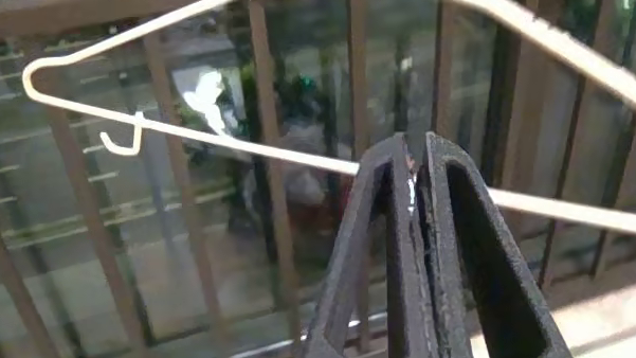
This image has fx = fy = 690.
How far is the surface at 162,256 from where the picture was taken?
Answer:
Around 1046 mm
Is it the surface at 322,216 or the surface at 231,14 that's farther from the camera?
Answer:
The surface at 322,216
How far is the surface at 615,290 from me, looking through this camera?
Answer:
Around 1419 mm
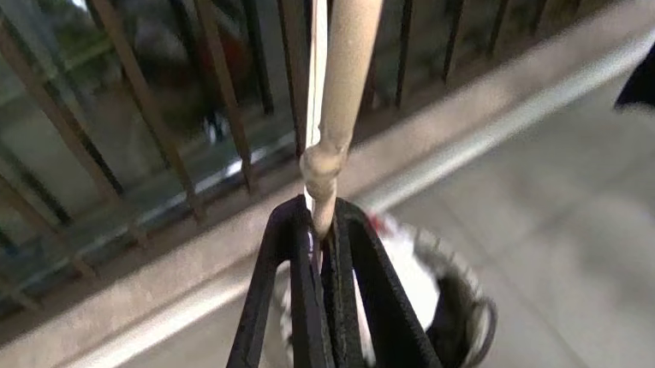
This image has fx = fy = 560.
How far is the surface at 162,249 from where the picture was taken?
Answer:
Around 1156 mm
How far is the surface at 652,236 from me, looking through this camera?
Answer:
Around 1482 mm
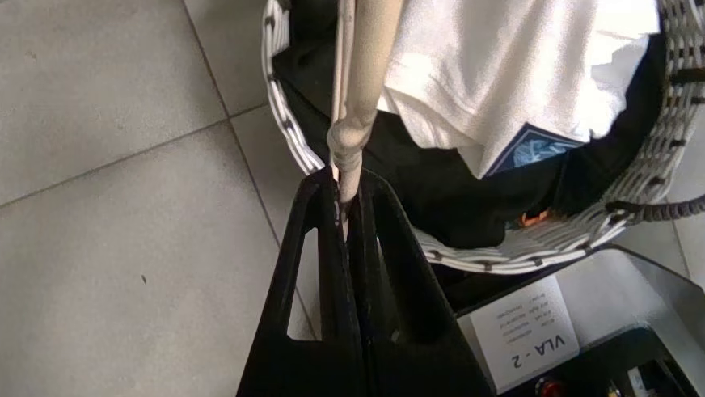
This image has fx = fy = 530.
How far is the surface at 555,234 from where the picture was taken?
Answer:
Around 490 mm
How far is the surface at 583,213 from me, looking through this camera?
Answer:
Around 496 mm
